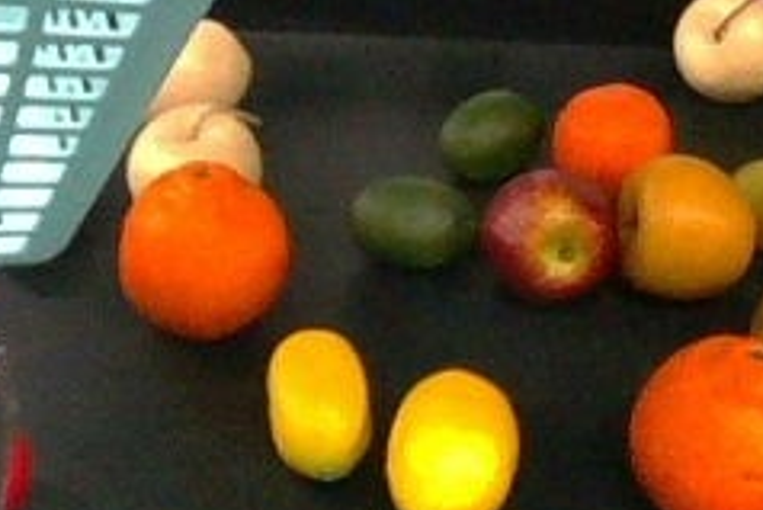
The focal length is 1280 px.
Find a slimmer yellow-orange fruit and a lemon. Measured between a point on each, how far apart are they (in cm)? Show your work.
Slimmer yellow-orange fruit: at (315, 405), depth: about 64.4 cm
Lemon: at (456, 453), depth: about 61.0 cm
Offset across the image: about 7.2 cm
Depth offset = 64.4 - 61.0 = 3.4 cm
Total distance = sqrt(offset across the image^2 + depth offset^2) = sqrt(7.2^2 + 3.4^2) = 8.0 cm
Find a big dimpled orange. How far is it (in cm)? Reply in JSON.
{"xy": [738, 441], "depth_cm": 58.3}
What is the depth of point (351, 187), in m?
0.88
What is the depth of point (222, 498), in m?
0.65
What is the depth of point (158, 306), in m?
0.72
